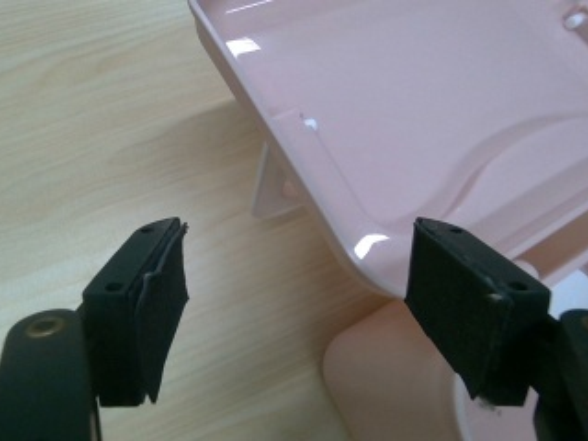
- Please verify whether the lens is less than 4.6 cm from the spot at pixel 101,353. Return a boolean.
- false
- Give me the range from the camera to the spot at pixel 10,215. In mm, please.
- approximately 202 mm
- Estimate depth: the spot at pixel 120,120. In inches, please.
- approximately 9.2 in
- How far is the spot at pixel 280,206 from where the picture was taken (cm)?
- approximately 24.7 cm
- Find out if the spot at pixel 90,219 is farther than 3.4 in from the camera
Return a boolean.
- true
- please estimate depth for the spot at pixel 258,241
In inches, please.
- approximately 9.4 in
